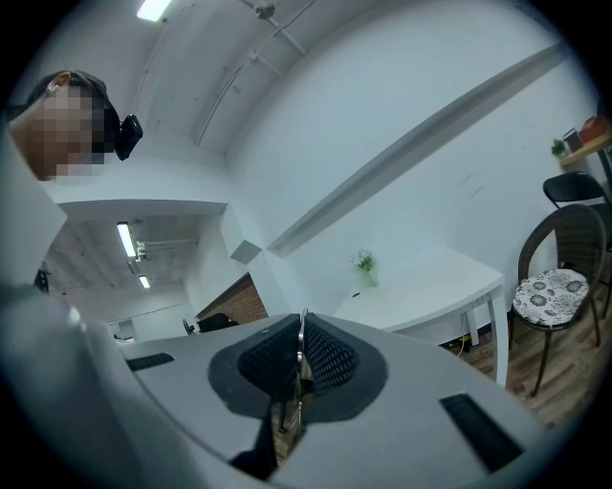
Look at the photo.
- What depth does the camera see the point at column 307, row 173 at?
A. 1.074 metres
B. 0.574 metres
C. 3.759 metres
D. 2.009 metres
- A
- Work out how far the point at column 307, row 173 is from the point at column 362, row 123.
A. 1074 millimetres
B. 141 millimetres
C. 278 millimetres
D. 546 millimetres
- D
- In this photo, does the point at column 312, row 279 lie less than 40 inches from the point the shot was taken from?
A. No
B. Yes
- A
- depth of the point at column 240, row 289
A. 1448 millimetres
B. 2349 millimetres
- B
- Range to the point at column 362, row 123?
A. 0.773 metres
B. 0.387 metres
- A
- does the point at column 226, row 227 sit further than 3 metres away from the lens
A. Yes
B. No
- B
